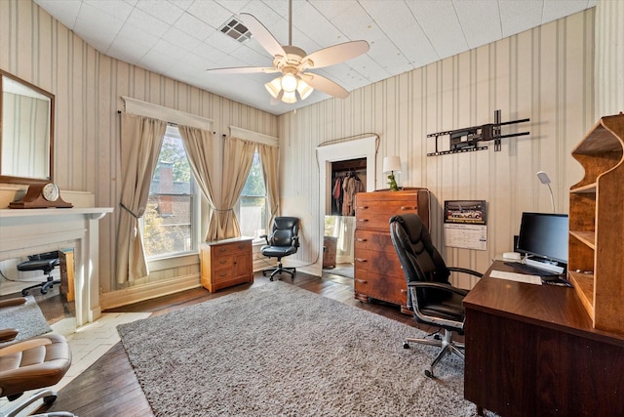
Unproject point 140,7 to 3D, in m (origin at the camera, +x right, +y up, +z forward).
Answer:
(-1.53, 1.79, 2.22)

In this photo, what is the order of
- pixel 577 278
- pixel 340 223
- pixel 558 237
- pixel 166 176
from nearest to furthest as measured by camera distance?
pixel 577 278 < pixel 558 237 < pixel 166 176 < pixel 340 223

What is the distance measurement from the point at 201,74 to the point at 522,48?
149 inches

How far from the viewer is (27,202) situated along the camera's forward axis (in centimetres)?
201

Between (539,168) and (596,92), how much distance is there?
73 centimetres

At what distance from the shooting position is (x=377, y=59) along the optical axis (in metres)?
3.04

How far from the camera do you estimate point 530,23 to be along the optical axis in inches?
96.1

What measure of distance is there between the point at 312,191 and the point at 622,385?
385cm

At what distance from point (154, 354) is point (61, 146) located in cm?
221

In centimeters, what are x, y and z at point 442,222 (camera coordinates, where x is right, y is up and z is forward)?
(162, -17, 309)

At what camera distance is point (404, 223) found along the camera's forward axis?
2014 millimetres

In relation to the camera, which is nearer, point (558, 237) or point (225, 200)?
point (558, 237)

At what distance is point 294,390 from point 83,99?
355cm

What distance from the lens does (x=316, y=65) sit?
187 centimetres

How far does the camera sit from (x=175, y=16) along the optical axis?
91.8 inches

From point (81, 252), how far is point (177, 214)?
4.20 ft

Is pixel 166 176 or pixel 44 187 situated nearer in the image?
pixel 44 187

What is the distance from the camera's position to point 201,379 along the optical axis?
1.78 metres

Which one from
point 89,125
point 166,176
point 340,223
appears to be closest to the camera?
point 89,125

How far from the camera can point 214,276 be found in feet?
11.7

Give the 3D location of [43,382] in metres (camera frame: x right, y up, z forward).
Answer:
(-1.29, -0.83, 1.19)

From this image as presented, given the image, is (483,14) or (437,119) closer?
(483,14)

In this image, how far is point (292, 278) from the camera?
422 centimetres
